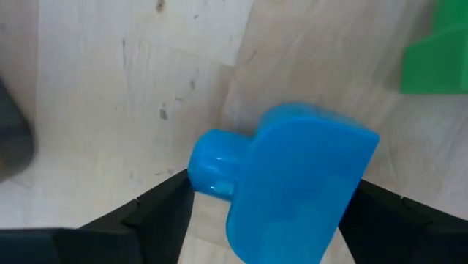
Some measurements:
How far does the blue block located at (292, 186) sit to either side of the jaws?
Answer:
right by 9 millimeters
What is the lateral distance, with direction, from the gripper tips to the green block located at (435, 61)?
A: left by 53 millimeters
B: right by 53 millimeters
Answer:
B
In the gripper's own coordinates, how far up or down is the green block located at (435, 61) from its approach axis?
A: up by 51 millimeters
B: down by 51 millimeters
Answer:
A
